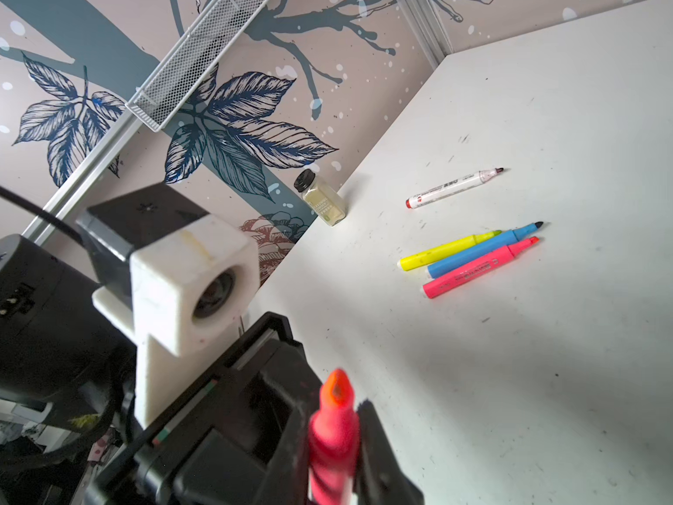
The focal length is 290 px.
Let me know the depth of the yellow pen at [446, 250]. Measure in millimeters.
345
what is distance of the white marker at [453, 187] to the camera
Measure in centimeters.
39.2
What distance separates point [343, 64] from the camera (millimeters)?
630
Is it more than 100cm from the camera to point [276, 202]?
no
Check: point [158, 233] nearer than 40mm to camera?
no
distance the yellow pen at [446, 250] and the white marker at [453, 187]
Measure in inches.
3.8
